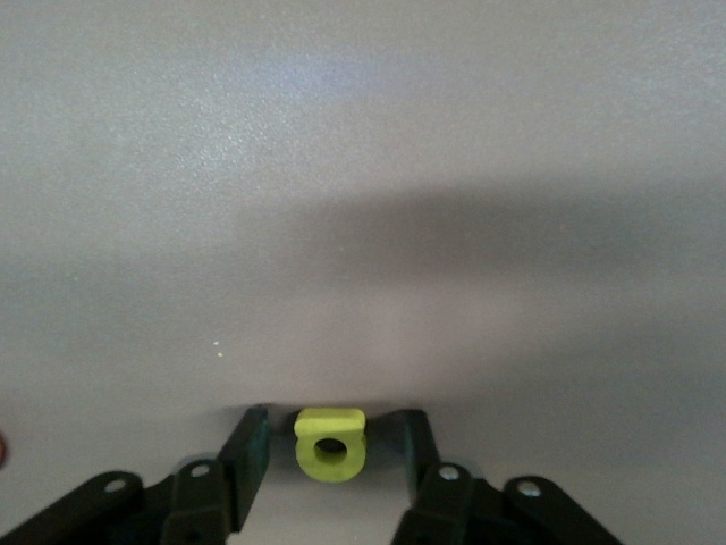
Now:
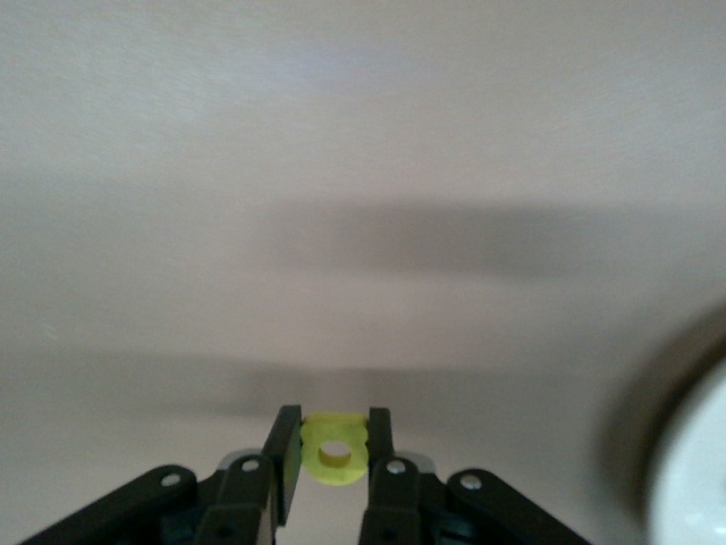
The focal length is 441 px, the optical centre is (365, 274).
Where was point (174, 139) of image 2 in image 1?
[361, 47]
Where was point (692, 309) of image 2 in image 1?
out of view
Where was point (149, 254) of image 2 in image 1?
[343, 220]
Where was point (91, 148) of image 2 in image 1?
[252, 87]
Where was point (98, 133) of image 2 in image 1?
[259, 64]
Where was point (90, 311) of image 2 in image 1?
[272, 315]
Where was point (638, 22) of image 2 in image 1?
out of view
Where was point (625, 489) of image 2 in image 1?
out of view
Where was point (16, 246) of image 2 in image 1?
[171, 245]
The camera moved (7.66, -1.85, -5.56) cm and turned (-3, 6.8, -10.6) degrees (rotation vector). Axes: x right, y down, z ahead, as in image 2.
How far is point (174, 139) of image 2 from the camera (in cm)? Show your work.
In image 1: (361, 47)
Lens distortion: small
Without the rotation = (361, 47) rotated by (3, -6.8, 10.6) degrees = (353, 15)
Parallax in x = 353 − 174 = 179 px
Pixels from centre = 353 − 365 = -12 px
Depth = (focal length × move right − pixels from centre × move ahead) ÷ parallax = (441 × 7.66 − (-12) × (-5.56)) ÷ 179 = (3378.06 − 66.72) ÷ 179 = 3311.34 ÷ 179 = 18.5 cm
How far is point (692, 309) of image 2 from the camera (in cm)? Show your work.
In image 1: out of view, so can't triangulate
Depth by eye ≈ 20.1 cm
